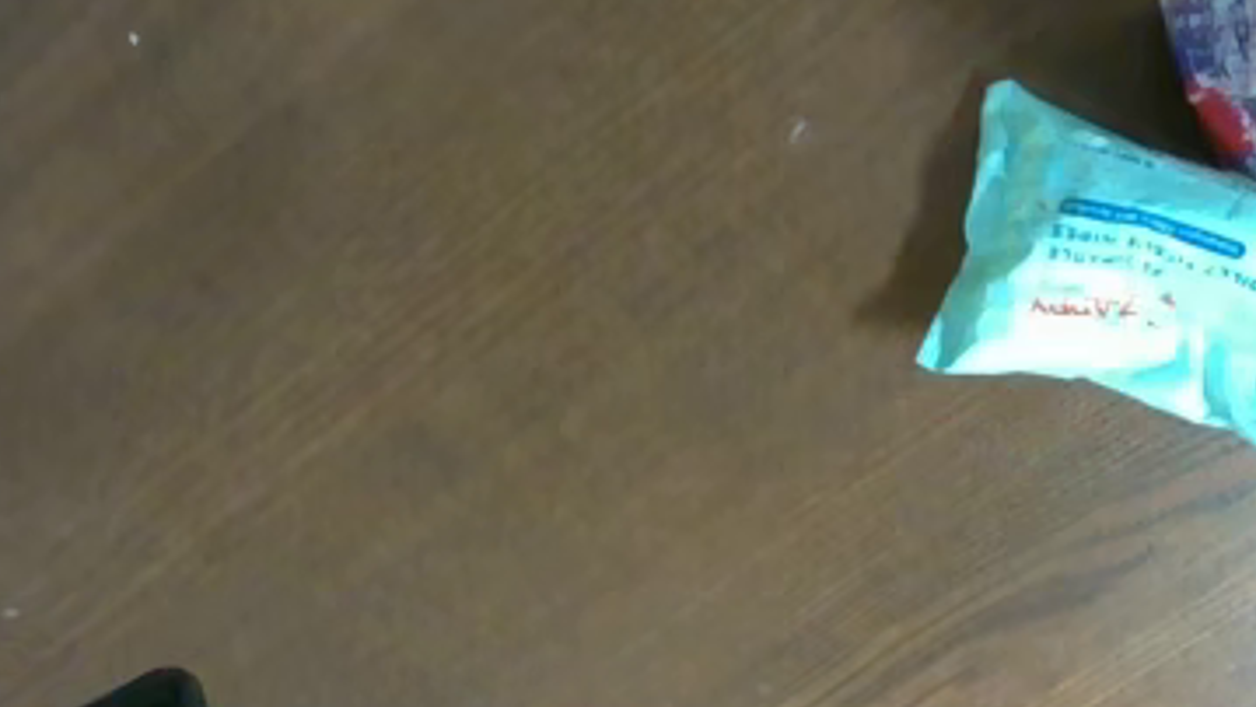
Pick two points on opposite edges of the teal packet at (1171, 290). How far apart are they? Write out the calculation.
Actual size ~ 6.8 cm
Endpoints: (1140, 396), (1208, 168)
Size in pixels = sqrt((1208 - 1140)**2 + (396 - 168)**2) = 238 px
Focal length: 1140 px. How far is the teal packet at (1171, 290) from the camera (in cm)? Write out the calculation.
Depth = focal length * actual size / size in pixels = 1140 * 6.8 / 238 = 32.6 cm
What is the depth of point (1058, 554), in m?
0.343
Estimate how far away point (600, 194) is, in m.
0.353
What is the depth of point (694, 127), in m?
0.349
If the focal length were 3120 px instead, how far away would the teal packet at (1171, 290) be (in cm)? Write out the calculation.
Depth = focal length * actual size / size in pixels = 3120 * 6.8 / 238 = 89.1 cm
